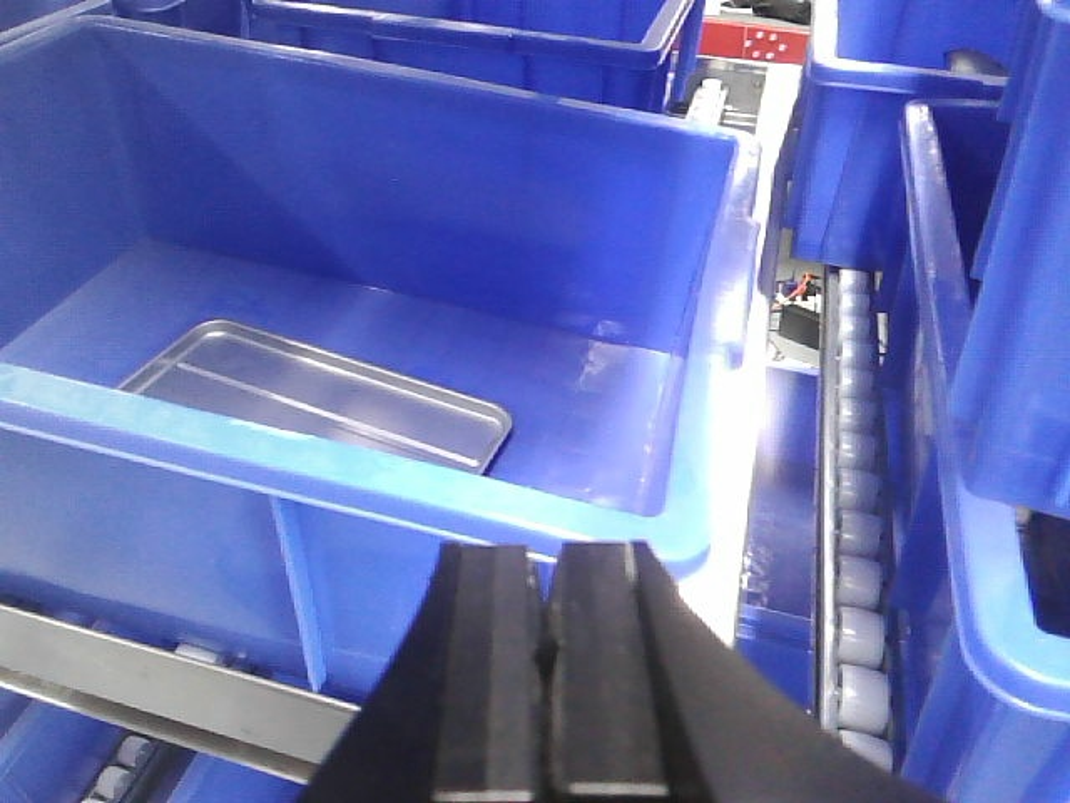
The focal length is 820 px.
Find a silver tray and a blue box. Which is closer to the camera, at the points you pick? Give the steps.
Silver tray: pixel (318, 414), depth ≈ 53.2 cm
Blue box: pixel (552, 318), depth ≈ 61.1 cm
Comparison: 53.2 < 61.1
Answer: silver tray
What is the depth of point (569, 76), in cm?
62.5
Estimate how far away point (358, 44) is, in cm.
67.7
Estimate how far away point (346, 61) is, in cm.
54.5
